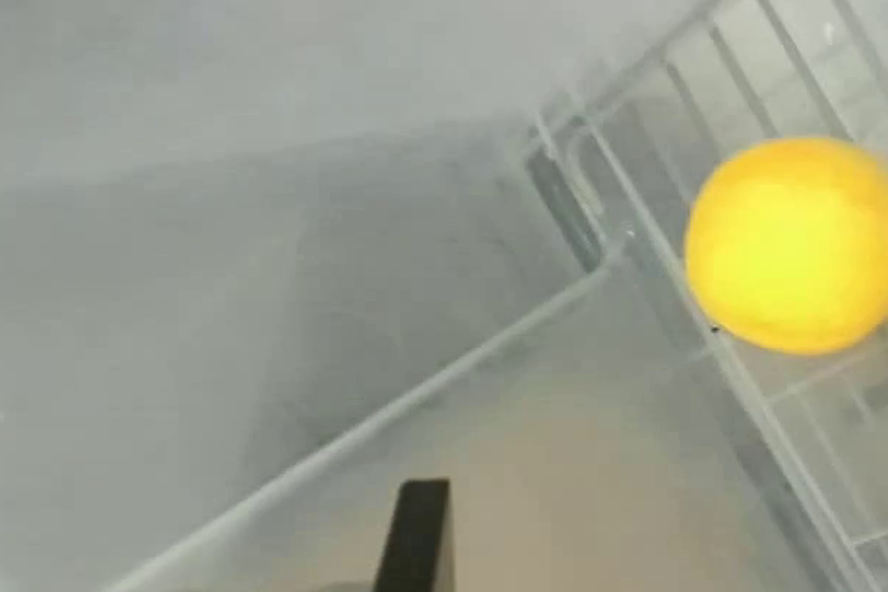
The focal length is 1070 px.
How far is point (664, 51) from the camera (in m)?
0.37
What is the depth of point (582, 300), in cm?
39.3
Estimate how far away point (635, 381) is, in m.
0.39
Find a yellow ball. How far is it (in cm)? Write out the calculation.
Location: (800, 233)
Endpoints: (798, 138), (798, 354)
Size in pixels = 354 - 138 = 216 px
Actual size ≈ 6.2 cm
Depth = focal length × actual size / size in pixels = 1070 × 6.2 / 216 = 30.7 cm
